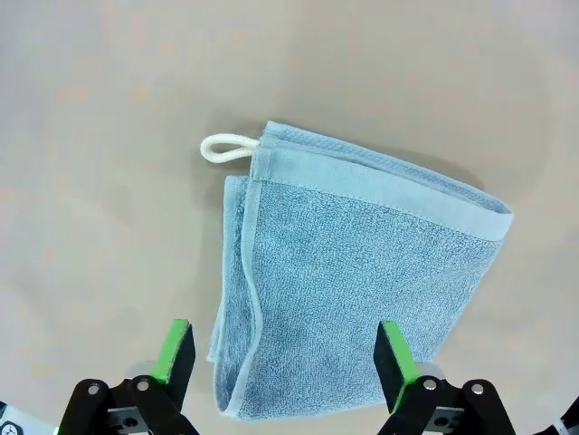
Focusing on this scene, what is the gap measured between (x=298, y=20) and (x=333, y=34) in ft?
0.064

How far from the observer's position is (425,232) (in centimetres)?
18.6

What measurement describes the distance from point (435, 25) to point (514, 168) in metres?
0.108

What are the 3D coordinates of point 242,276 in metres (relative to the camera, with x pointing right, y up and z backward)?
(-0.029, -0.031, -0.192)

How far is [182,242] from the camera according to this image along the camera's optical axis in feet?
0.641

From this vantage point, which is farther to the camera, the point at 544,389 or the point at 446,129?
the point at 544,389

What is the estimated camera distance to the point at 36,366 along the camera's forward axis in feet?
0.807

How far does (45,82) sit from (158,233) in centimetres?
12.5

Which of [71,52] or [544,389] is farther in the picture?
[544,389]

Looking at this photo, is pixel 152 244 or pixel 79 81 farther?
pixel 152 244

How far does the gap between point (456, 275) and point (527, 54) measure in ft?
0.524

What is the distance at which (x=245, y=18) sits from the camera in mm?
147

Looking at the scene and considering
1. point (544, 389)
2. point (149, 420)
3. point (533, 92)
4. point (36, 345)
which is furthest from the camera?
point (544, 389)

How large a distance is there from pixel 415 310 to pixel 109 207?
0.214m

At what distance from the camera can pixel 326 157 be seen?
0.168 m

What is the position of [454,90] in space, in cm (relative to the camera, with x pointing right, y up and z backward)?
(9.6, 7.8, -16.5)

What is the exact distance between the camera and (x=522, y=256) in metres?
0.214

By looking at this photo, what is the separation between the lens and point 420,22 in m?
0.149

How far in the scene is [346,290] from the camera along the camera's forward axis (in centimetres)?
20.1

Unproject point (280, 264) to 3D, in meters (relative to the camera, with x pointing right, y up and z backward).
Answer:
(-0.007, -0.023, -0.191)

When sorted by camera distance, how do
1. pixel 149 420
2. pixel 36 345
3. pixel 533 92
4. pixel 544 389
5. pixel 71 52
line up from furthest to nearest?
1. pixel 544 389
2. pixel 36 345
3. pixel 533 92
4. pixel 71 52
5. pixel 149 420

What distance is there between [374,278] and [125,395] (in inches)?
6.16

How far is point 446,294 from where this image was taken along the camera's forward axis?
8.29 inches
